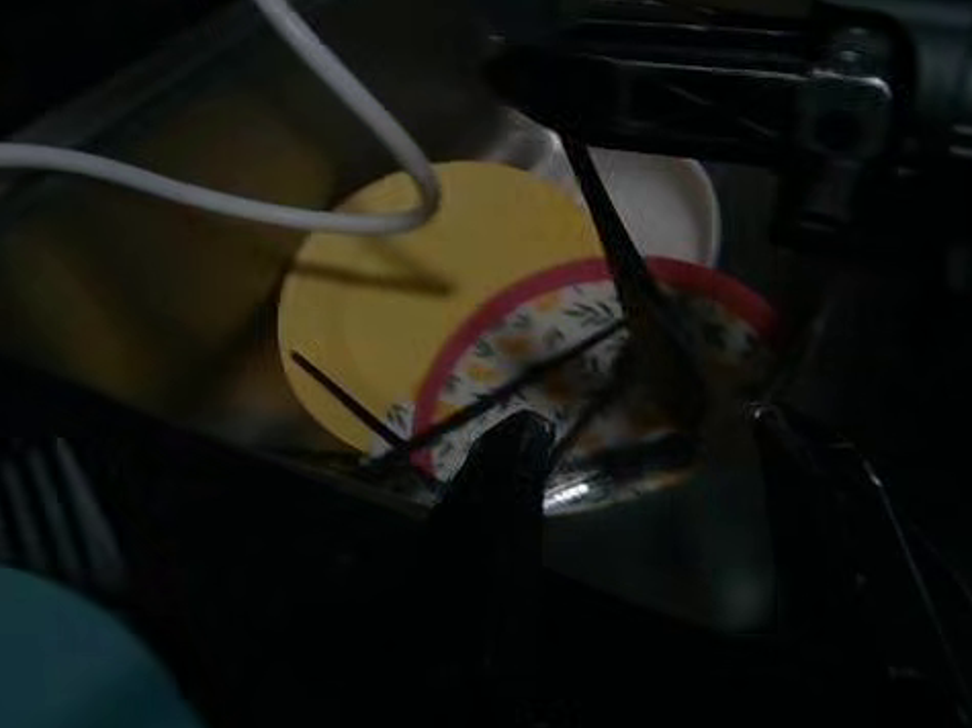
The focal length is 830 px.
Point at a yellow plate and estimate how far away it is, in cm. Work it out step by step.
Location: (373, 305)
Opposite edges: (294, 389), (532, 176)
Apparent span = √((532 - 294)² + (389 - 176)²) = 319 px
Actual span ≈ 19.6 cm
Distance = focal length × actual span / apparent span = 830 × 19.6 / 319 = 51.0 cm
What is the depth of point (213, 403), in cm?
44.0
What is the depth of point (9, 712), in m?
0.146
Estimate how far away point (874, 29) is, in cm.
13.2
